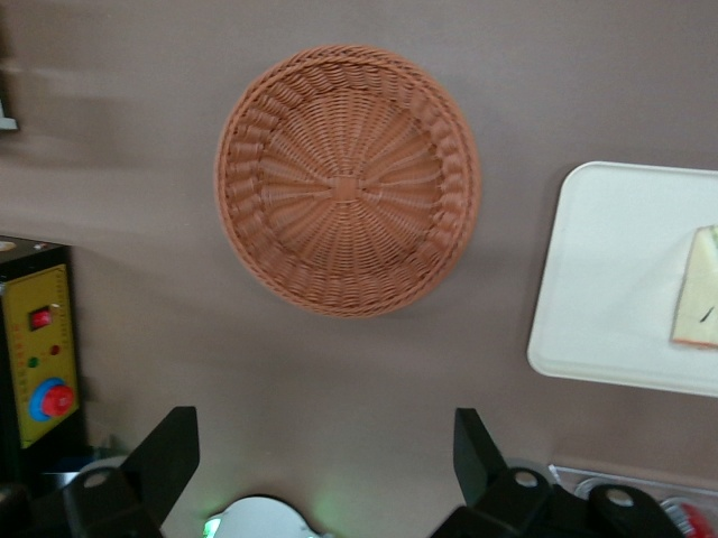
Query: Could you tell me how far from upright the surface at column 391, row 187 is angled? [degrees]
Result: 89
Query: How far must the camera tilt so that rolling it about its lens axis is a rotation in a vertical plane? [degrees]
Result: 73
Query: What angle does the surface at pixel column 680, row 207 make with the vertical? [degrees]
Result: 90
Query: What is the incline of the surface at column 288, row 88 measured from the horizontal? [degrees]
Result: 62
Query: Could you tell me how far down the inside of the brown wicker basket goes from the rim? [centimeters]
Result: 4.3
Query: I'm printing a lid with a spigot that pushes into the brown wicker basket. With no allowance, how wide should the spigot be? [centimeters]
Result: 27.4
